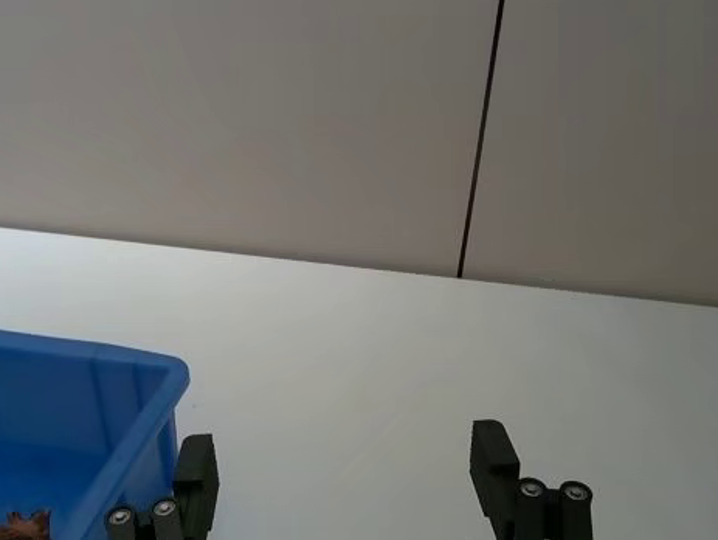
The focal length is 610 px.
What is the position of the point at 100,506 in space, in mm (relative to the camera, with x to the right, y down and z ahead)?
(-97, 89, 221)

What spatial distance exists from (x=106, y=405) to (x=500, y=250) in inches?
13.86

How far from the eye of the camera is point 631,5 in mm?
437

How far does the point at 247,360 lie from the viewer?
42.5 centimetres

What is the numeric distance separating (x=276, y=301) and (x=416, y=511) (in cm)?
22.0

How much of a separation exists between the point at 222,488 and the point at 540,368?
0.235 m

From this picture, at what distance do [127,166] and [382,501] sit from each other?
379mm

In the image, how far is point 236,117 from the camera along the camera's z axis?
0.511 metres

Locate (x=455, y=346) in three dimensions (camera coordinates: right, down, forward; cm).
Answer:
(7.0, 5.7, 45.4)

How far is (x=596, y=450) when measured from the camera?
1.211 feet

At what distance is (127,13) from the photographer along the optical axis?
0.479 m

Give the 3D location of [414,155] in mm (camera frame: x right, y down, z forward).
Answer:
(45, -93, 509)

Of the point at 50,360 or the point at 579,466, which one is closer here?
the point at 50,360

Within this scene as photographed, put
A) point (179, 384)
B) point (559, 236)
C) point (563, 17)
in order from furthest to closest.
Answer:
1. point (559, 236)
2. point (563, 17)
3. point (179, 384)

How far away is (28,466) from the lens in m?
0.320

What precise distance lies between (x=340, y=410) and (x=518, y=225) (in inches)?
9.37

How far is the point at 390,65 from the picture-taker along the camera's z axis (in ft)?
1.569

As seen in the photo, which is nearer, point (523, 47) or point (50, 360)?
point (50, 360)

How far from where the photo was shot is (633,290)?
53.8 centimetres

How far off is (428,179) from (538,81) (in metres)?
0.112

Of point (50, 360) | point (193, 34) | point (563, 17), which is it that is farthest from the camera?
point (193, 34)

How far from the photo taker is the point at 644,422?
39.4 cm
